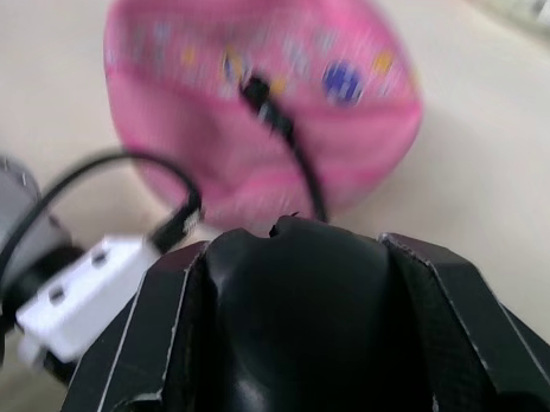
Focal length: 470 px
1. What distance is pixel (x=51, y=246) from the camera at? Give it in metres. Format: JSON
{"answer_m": 0.208}
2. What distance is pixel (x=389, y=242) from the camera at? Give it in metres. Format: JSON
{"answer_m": 0.093}
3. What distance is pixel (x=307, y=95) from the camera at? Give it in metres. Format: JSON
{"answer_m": 0.273}
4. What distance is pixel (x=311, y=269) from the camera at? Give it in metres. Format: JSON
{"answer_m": 0.081}
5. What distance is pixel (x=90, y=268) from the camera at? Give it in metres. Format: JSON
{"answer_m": 0.166}
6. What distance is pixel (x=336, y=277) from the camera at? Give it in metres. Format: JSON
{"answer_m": 0.080}
